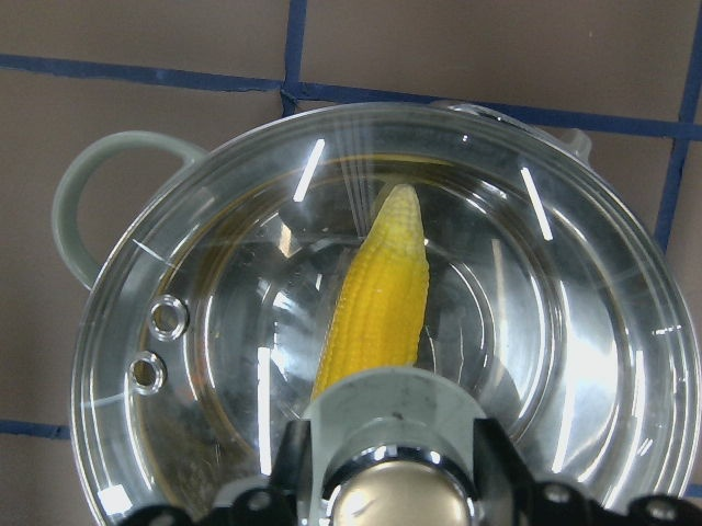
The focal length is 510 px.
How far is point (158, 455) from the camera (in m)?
0.219
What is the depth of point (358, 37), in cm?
30.2
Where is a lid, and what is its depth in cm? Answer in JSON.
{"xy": [556, 320], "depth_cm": 25.4}
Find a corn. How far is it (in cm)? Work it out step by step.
Pixel: (378, 315)
Opposite edges: (342, 286), (424, 309)
Apparent size = sqrt((424 - 342)^2 + (309 - 286)^2) = 85 px
Physical size: about 4.1 cm
Depth = focal length * physical size / apparent size = 510 * 4.1 / 85 = 24.6 cm
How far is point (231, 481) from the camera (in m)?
0.240
